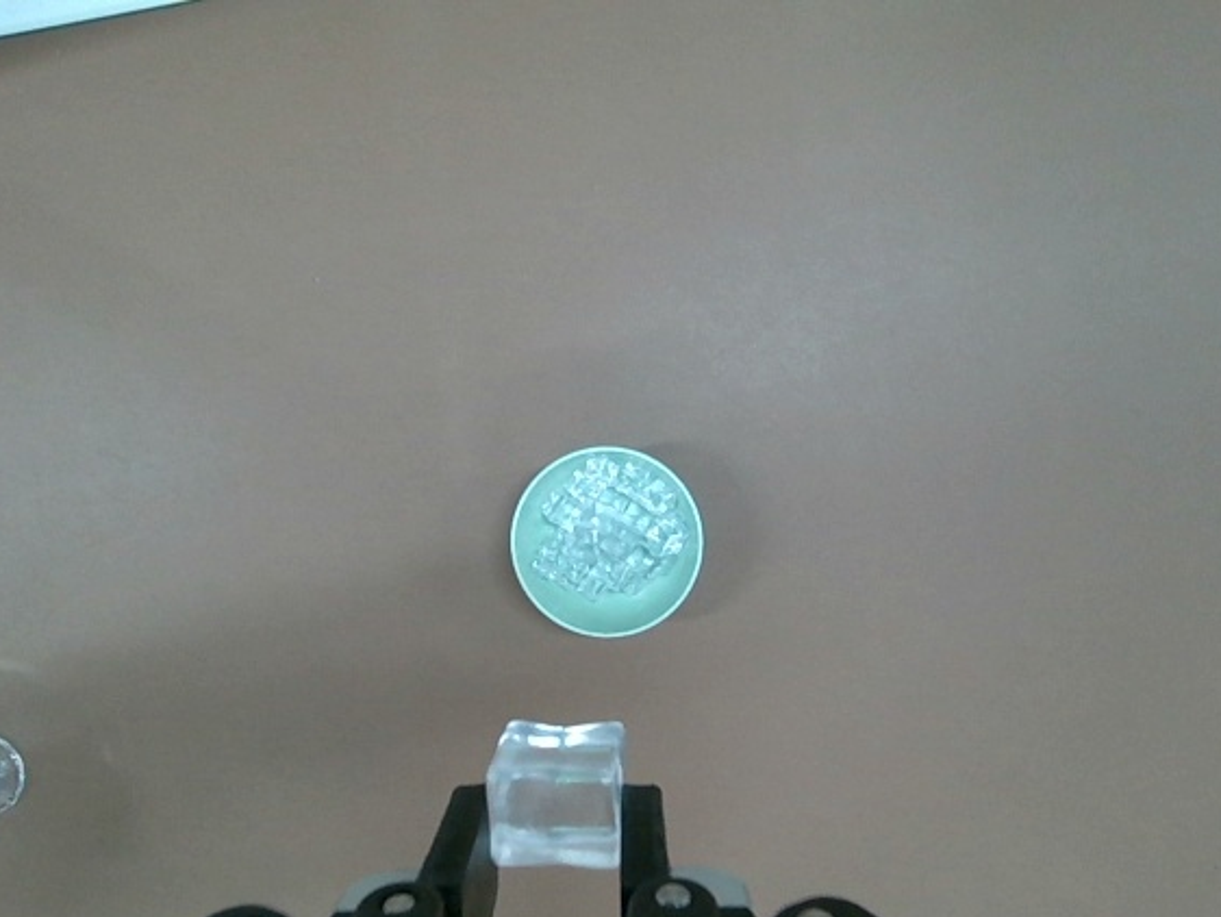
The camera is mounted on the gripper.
### What depth does the camera see the ice at pixel (555, 776) at?
1: 6.0 inches
2: 2.9 inches
1: 6.0 inches

### At what distance from the camera does the pale green bowl at pixel (618, 613) appear?
1: 49.6 inches
2: 24.1 inches
2: 24.1 inches

### What's the grasp width for the ice at pixel (555, 776)?
1: 1.7 inches
2: 0.9 inches
2: 0.9 inches

### The pale green bowl at pixel (618, 613) — how wide is it in reality?
1: 2.5 inches
2: 11.2 inches
3: 5.3 inches
3: 5.3 inches

